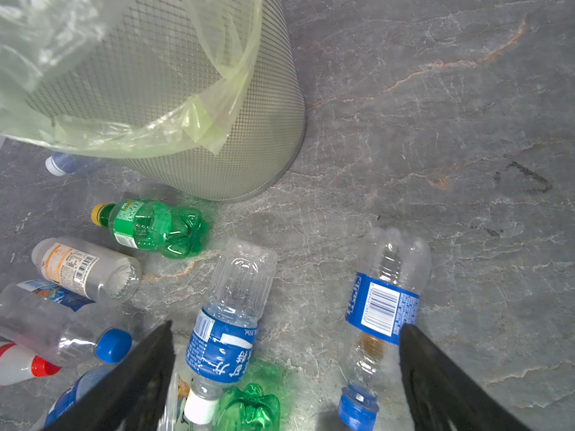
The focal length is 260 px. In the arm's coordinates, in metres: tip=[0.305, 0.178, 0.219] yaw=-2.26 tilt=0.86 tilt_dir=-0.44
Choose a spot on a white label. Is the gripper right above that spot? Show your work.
White label: pixel (381, 306)
Going straight down, the gripper lands at: (335, 309)
Gap right in the picture: about 0.044 m
Gap up in the picture: about 0.005 m
Picture right, in the arm's axes = (cos(yaw), sin(yaw)) = (cos(-2.26), sin(-2.26)) = (-0.636, -0.772)
Picture up, in the arm's axes = (-sin(yaw), cos(yaw)) = (0.772, -0.636)
Move = gap right * picture right + gap up * picture up = 0.044 * (-0.636, -0.772) + 0.005 * (0.772, -0.636) = (-0.024, -0.037) m
New position = tip + move = (0.305, 0.178) + (-0.024, -0.037) = (0.281, 0.141) m
Distance to move = sqrt((-0.024)^2 + (-0.037)^2) = 0.044 m
Lined up (within 0.02 m)? 0.044 >= 0.02, so no
